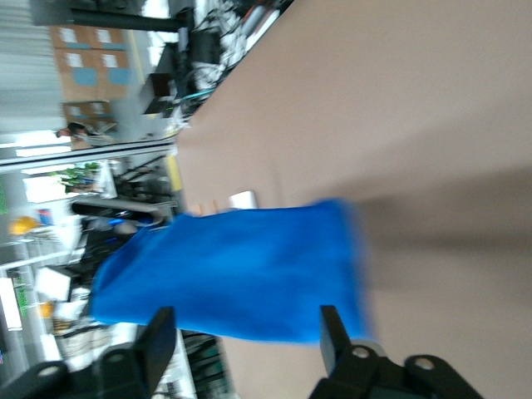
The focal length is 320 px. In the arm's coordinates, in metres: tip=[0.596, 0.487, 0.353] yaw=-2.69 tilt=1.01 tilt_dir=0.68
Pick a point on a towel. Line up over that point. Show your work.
Towel: pixel (241, 274)
Going straight down, the gripper lands at: (531, 197)
Offset right in the picture ≈ -0.103 m
Offset up in the picture ≈ -0.042 m
Picture right, in the arm's axes = (cos(yaw), sin(yaw)) = (cos(-2.69), sin(-2.69)) = (-0.900, -0.436)
Picture up, in the arm's axes = (-sin(yaw), cos(yaw)) = (0.436, -0.900)
Move = offset right × picture right + offset up × picture up = -0.103 × (-0.900, -0.436) + (-0.042) × (0.436, -0.900) = (0.074, 0.083) m
Target = tip + move = (0.596, 0.487) + (0.074, 0.083) = (0.670, 0.570) m
Distance to move = √(0.074² + 0.083²) = 0.111 m
Already lined up (within 0.02 m)? 0.111 ≥ 0.02, so no
